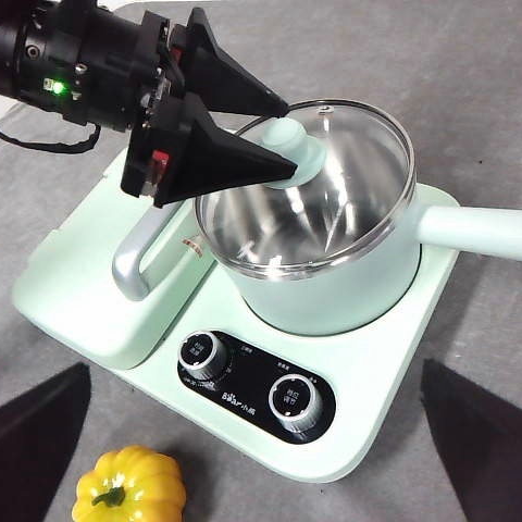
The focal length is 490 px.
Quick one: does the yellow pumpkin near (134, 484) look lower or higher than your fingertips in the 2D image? Lower.
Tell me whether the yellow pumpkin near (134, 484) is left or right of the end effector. Left.
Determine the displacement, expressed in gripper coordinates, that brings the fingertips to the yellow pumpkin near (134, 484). Left 3.4 inches, down 8.0 inches, forward 6.5 inches.
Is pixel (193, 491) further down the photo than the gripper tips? Yes.
